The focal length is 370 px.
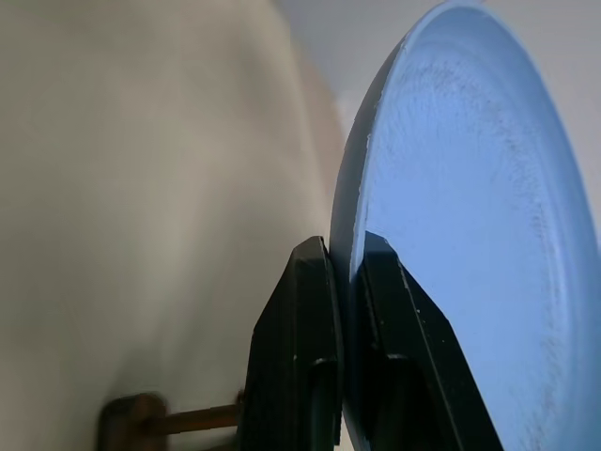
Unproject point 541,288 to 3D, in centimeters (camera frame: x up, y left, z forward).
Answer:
(-3.3, -12.6, 18.9)

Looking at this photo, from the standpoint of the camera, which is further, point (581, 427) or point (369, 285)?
point (581, 427)

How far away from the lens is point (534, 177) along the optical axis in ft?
0.636

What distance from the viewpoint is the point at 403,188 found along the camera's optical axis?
125mm

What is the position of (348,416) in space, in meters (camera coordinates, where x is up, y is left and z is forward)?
(-0.036, -0.010, 0.070)

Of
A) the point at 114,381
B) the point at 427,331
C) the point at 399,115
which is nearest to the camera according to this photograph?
the point at 427,331

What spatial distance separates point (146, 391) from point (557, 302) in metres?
0.216

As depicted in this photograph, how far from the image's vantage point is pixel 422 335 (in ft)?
0.205

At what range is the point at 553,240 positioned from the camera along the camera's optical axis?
198mm

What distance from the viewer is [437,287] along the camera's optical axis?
13.2cm

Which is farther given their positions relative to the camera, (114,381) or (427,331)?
(114,381)

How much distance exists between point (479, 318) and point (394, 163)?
0.254 ft

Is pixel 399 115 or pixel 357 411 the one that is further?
pixel 399 115

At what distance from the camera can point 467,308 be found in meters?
0.145

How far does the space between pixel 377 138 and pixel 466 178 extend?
3.75 inches

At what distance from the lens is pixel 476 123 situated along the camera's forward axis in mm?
162

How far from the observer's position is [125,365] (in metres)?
0.181

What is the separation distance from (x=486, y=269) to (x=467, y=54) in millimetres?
90

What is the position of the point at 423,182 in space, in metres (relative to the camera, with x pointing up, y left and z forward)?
(0.015, -0.046, 0.134)

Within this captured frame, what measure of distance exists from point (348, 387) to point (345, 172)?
0.045 m

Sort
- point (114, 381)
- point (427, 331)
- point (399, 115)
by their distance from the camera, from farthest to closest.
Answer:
point (114, 381)
point (399, 115)
point (427, 331)

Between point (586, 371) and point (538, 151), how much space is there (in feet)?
0.365

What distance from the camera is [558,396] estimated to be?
170 millimetres
